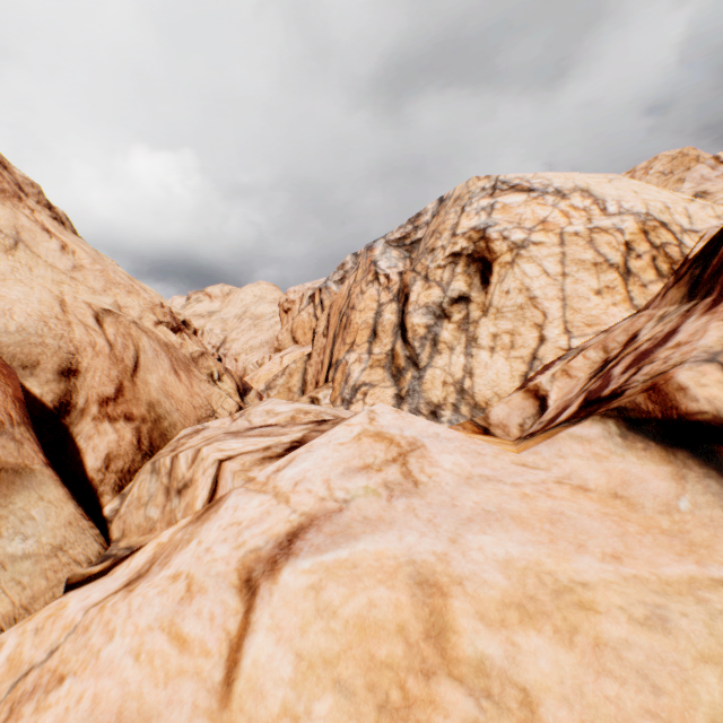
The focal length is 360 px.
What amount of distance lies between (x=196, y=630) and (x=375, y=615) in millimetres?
1394

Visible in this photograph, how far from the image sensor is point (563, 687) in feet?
6.92

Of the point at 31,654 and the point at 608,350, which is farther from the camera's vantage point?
the point at 608,350

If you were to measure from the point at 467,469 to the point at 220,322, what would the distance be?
49.4 metres

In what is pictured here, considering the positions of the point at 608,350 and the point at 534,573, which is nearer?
the point at 534,573

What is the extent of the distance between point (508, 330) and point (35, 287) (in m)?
13.9

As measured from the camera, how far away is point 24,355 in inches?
279

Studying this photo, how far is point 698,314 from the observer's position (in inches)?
154

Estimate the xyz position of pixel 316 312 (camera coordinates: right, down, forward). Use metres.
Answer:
(-4.39, -4.84, 35.59)

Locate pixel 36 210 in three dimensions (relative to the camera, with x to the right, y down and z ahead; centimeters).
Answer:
(-997, -463, 1110)

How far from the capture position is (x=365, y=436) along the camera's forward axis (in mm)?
4484

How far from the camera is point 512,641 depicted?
229cm

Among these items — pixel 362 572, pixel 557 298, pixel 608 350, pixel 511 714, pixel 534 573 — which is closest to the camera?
pixel 511 714

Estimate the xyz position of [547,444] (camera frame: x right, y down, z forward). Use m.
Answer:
(1.86, 0.83, 3.62)

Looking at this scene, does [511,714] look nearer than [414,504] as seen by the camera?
Yes

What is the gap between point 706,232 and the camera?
1152cm

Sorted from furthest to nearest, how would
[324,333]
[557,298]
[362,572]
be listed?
[324,333], [557,298], [362,572]

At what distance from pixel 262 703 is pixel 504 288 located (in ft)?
45.7

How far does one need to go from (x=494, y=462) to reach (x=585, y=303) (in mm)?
11271

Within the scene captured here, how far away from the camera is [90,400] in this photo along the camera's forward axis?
759 centimetres

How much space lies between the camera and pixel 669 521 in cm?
278

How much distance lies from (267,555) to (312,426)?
308 cm

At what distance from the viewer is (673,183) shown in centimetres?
5475
